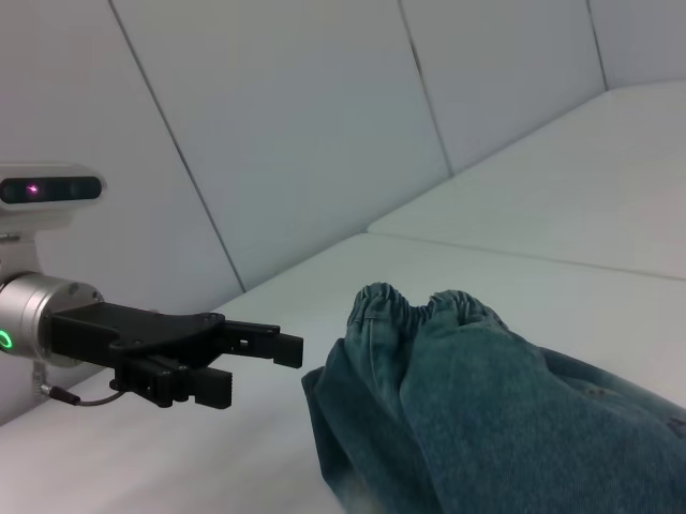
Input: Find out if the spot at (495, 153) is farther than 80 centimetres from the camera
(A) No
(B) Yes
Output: (B)
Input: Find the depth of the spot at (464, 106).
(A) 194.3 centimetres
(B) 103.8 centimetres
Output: (B)
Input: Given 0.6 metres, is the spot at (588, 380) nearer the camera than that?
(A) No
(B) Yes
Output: (B)
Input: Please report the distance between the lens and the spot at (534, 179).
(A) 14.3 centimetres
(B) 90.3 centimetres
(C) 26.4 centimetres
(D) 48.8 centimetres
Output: (B)
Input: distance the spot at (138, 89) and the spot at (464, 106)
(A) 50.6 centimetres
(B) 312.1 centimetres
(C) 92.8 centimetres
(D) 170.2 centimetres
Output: (A)
